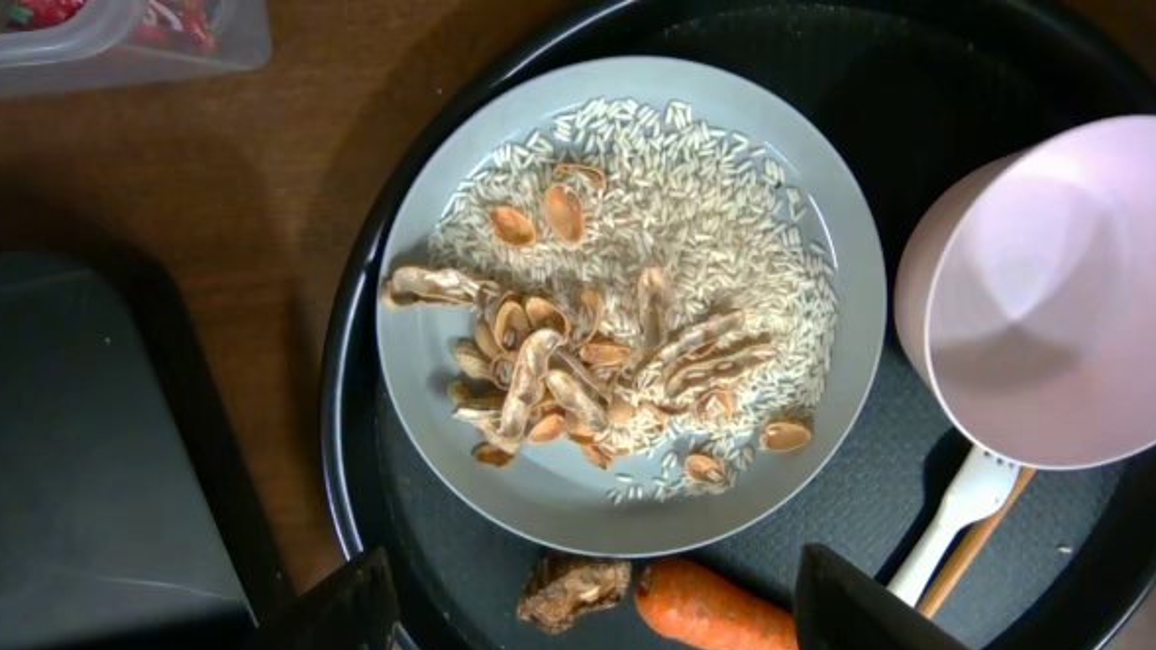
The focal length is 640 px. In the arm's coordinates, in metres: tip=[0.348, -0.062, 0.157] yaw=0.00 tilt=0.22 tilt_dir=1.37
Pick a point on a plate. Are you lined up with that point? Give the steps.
Plate: at (544, 497)
Where the gripper would land: (580, 355)
Gap right in the picture ≈ -0.014 m
Gap up in the picture ≈ -0.065 m
Picture right, in the arm's axes = (cos(yaw), sin(yaw)) = (cos(0.00), sin(0.00)) = (1.000, 0.000)
Picture up, in the arm's axes = (-sin(yaw), cos(yaw)) = (0.000, 1.000)
Move = gap right · picture right + gap up · picture up = -0.014 · (1.000, 0.000) + (-0.065) · (0.000, 1.000) = (-0.014, -0.065) m
Goal = tip + move = (0.348, -0.062) + (-0.014, -0.065) = (0.334, -0.127) m
Distance to move = √((-0.014)² + (-0.065)²) = 0.066 m
Lined up (within 0.02 m)? 0.066 ≥ 0.02, so no
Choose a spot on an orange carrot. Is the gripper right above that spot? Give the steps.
Orange carrot: at (701, 611)
Where the gripper would land: (580, 355)
Gap right in the picture ≈ 0.049 m
Gap up in the picture ≈ -0.105 m
Picture right, in the arm's axes = (cos(yaw), sin(yaw)) = (cos(0.00), sin(0.00)) = (1.000, 0.000)
Picture up, in the arm's axes = (-sin(yaw), cos(yaw)) = (0.000, 1.000)
Move = gap right · picture right + gap up · picture up = 0.049 · (1.000, 0.000) + (-0.105) · (0.000, 1.000) = (0.049, -0.105) m
Goal = tip + move = (0.348, -0.062) + (0.049, -0.105) = (0.397, -0.167) m
Distance to move = √(0.049² + (-0.105)²) = 0.116 m
Lined up (within 0.02 m)? 0.116 ≥ 0.02, so no
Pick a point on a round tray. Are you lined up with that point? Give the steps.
Round tray: at (937, 81)
Where the gripper would land: (580, 355)
Gap right in the picture ≈ 0.133 m
Gap up in the picture ≈ 0.100 m
Picture right, in the arm's axes = (cos(yaw), sin(yaw)) = (cos(0.00), sin(0.00)) = (1.000, 0.000)
Picture up, in the arm's axes = (-sin(yaw), cos(yaw)) = (0.000, 1.000)
Move = gap right · picture right + gap up · picture up = 0.133 · (1.000, 0.000) + 0.100 · (0.000, 1.000) = (0.133, 0.100) m
Goal = tip + move = (0.348, -0.062) + (0.133, 0.100) = (0.481, 0.038) m
Distance to move = √(0.133² + 0.100²) = 0.166 m
Lined up (within 0.02 m)? 0.166 ≥ 0.02, so no
